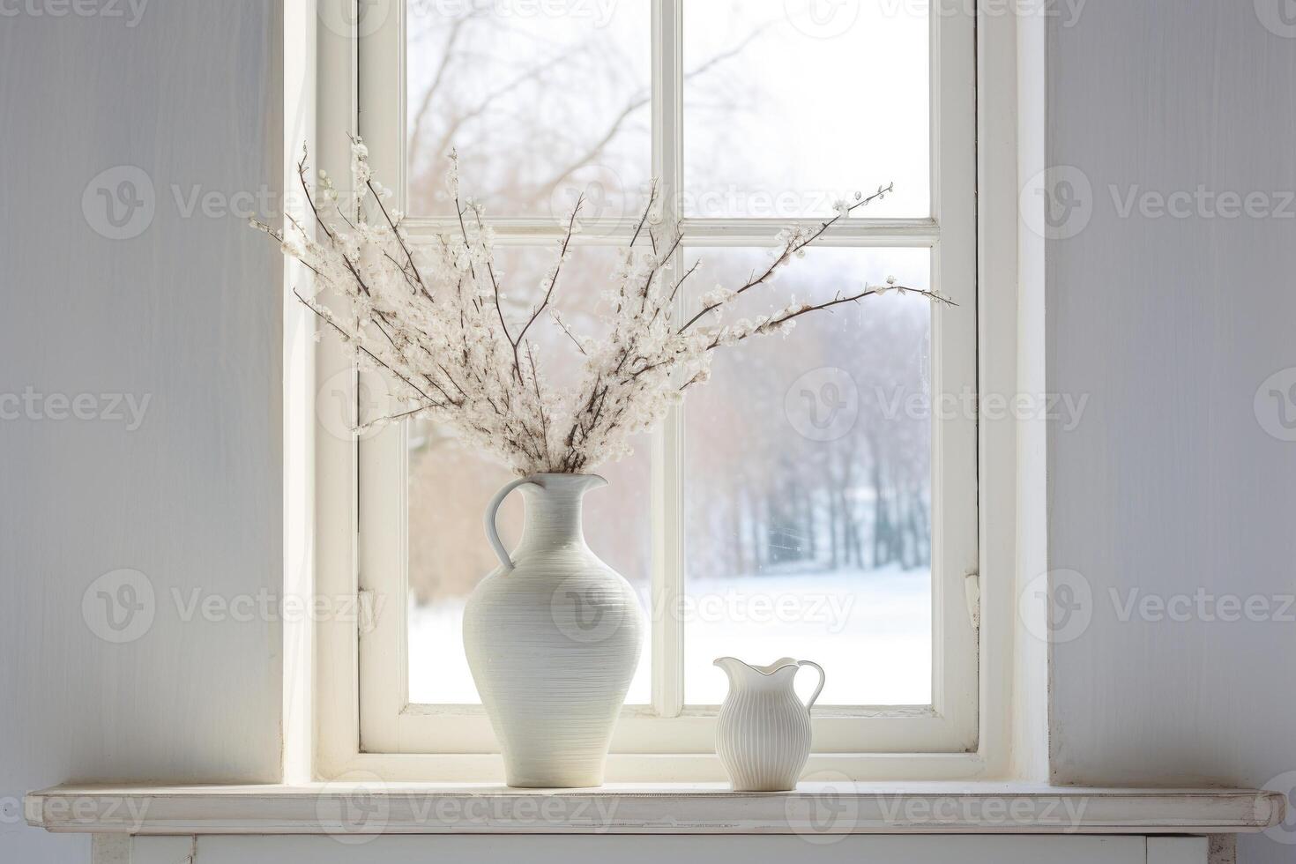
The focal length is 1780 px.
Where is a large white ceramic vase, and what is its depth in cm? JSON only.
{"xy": [552, 640], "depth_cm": 190.4}
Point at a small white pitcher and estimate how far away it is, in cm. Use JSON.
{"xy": [763, 725], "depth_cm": 190.3}
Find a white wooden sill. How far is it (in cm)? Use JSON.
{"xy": [659, 810], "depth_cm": 187.5}
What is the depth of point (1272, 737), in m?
1.98
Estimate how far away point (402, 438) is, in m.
2.16
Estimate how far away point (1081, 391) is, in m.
2.01
